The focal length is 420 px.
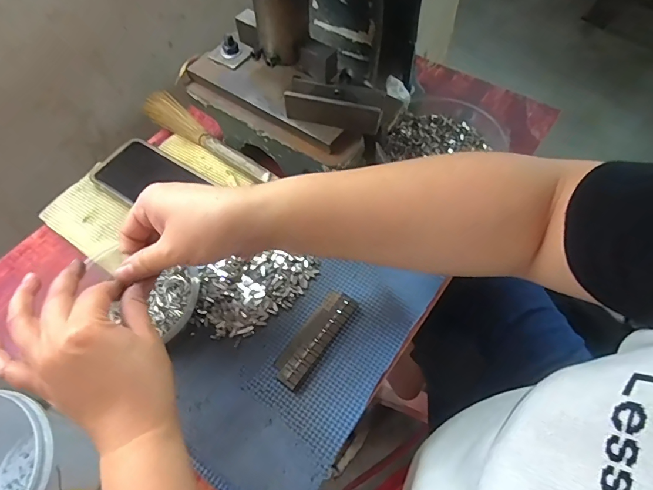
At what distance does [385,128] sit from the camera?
43.6 centimetres

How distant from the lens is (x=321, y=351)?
0.362 meters

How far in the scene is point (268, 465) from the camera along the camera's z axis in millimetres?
321

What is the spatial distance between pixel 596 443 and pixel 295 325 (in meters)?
0.241

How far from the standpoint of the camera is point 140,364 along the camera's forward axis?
25.6cm

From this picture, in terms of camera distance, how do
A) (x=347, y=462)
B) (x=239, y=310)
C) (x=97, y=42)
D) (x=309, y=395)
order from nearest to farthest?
1. (x=309, y=395)
2. (x=239, y=310)
3. (x=97, y=42)
4. (x=347, y=462)

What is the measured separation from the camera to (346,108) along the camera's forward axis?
1.281 feet

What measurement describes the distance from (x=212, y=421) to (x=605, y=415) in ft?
0.909

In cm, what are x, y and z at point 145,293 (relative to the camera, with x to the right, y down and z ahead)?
(-13.6, 3.7, 30.4)

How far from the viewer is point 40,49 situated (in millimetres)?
517

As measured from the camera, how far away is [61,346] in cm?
23.8

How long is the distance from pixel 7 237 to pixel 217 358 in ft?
1.572

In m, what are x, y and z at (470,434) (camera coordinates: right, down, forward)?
(0.134, 0.178, 0.386)

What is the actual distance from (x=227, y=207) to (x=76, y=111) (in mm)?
464

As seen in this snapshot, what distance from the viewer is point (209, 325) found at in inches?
14.98

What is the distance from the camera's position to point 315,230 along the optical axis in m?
0.295

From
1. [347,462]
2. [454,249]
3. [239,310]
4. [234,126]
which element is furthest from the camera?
[347,462]

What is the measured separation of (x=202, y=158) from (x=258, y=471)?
1.140 ft

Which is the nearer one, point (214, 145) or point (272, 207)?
point (272, 207)

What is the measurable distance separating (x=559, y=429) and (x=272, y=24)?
1.214ft

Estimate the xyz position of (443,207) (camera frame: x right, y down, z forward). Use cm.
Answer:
(8.0, -2.5, 29.3)

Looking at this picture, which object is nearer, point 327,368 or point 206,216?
point 206,216

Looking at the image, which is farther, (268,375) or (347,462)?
(347,462)
